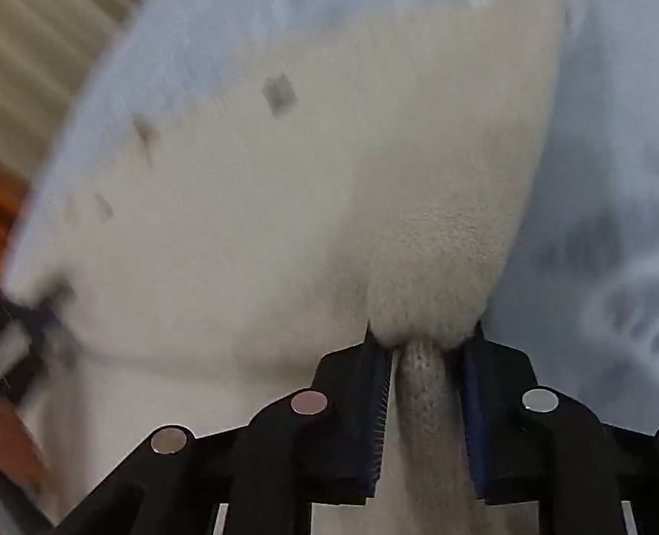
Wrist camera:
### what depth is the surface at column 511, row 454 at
7 centimetres.

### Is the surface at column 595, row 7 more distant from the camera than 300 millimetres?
No.

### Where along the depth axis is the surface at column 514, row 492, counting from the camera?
7 centimetres.

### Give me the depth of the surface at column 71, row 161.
75 centimetres.

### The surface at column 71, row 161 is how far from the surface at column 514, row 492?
88 centimetres.

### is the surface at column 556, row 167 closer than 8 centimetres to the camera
No.

